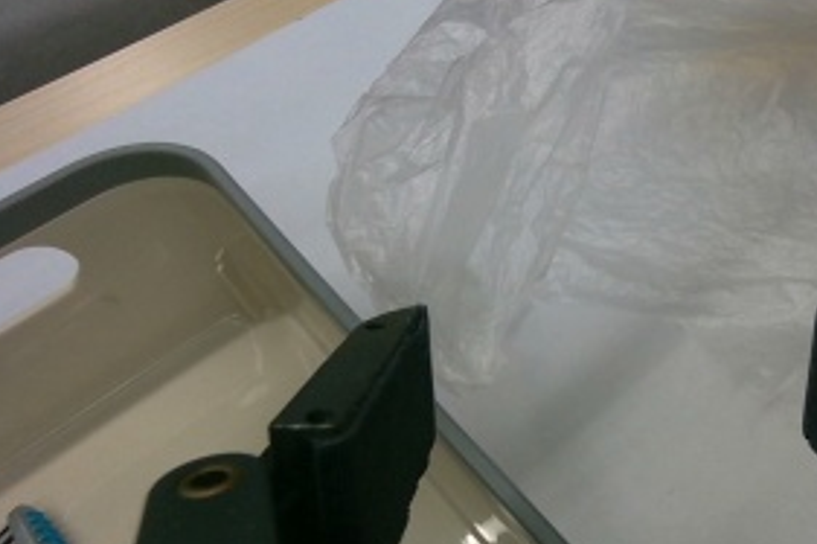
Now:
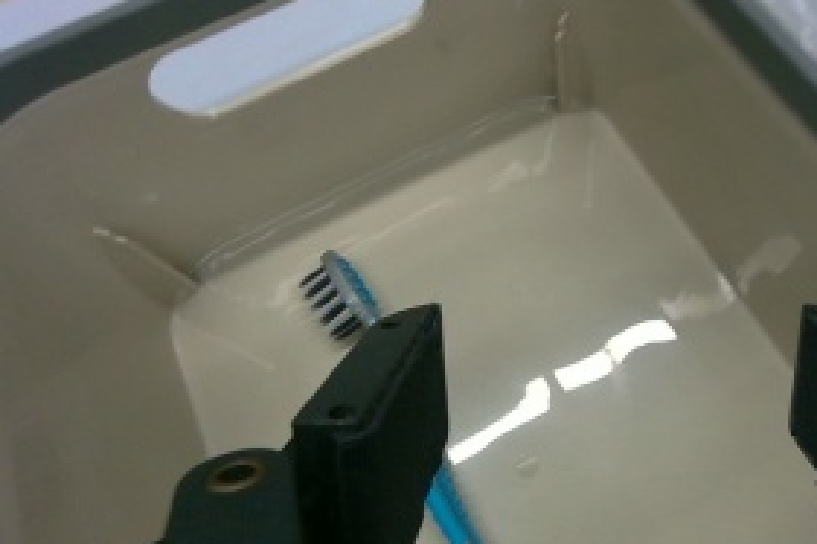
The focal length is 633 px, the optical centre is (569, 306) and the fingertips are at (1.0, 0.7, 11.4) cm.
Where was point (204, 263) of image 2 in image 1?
out of view
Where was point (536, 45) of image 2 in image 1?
[209, 277]
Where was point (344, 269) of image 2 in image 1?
[32, 521]
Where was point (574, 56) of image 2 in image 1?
[246, 279]
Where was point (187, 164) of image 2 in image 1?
out of view
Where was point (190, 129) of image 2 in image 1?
out of view
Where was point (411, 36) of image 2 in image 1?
[77, 296]
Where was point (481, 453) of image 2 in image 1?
out of view
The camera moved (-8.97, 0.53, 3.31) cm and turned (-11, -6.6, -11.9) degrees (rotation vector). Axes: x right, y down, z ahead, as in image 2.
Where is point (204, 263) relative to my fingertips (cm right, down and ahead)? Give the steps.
Same point in image 1: out of view, so can't triangulate
Estimated depth ≈ 22.1 cm
Right of the camera = (x - centre x) * depth / focal length = (204 - 569) * 22.1 / 633 = -12.7 cm
Down from the camera = (y - centre y) * depth / focal length = (263 - 306) * 22.1 / 633 = -1.5 cm
From the fingertips = (right, down, depth) - fingertips = (-12.7, -1.5, 22.1) - (1.0, 0.7, 11.4) = (-13.7, -2.2, 10.7) cm
Between the fingers? no
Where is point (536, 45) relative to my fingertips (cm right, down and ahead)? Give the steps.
Same point in image 1: (209, 277)
Lens distortion: small
Corrected for the turn = (209, 277) rotated by (11, 6.6, 11.9) degrees = (314, 93)
Shift in x = 314 - 536 = -222 px
Pixels from centre = 314 - 569 = -255 px
Depth = (focal length * move right - pixels from centre * move ahead) / shift = (633 * (-8.97) - (-255) * 3.31) / (-222) = (-5678.01 - (-844.05)) / (-222) = -4833.96 / (-222) = 21.8 cm
Right of the camera = (x - centre x) * depth / focal length = (536 - 569) * 21.8 / 633 = -1.1 cm
Down from the camera = (y - centre y) * depth / focal length = (45 - 306) * 21.8 / 633 = -9.0 cm
From the fingertips = (right, down, depth) - fingertips = (-1.1, -9.0, 21.8) - (1.0, 0.7, 11.4) = (-2.1, -9.7, 10.4) cm
Between the fingers? no
